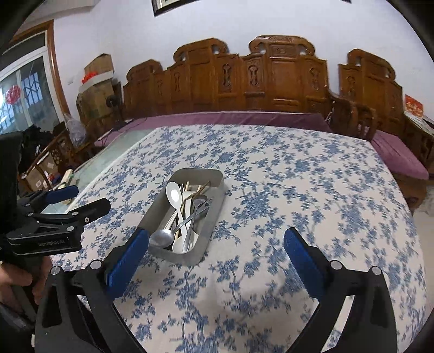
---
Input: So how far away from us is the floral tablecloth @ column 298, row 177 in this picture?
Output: 39 cm.
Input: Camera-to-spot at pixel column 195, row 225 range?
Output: 32 cm.
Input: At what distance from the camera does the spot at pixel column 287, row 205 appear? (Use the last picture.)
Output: 33 cm.
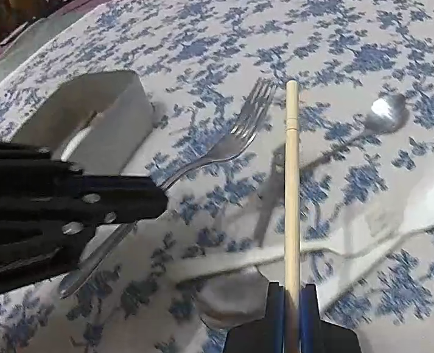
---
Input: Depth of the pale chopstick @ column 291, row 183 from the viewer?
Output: 14 cm.
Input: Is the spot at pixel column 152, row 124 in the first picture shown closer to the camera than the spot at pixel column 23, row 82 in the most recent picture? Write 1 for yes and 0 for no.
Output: 0
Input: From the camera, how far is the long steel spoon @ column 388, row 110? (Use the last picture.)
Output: 27 cm.
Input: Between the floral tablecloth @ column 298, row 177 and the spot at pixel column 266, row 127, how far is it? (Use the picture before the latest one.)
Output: 33 cm.
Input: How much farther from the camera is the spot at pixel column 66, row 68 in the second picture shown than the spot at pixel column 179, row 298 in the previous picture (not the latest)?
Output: 38 cm.
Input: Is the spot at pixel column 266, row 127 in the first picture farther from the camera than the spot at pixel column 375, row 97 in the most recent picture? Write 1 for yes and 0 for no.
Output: 1
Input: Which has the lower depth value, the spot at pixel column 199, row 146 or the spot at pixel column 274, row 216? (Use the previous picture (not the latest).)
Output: The spot at pixel column 274, row 216.
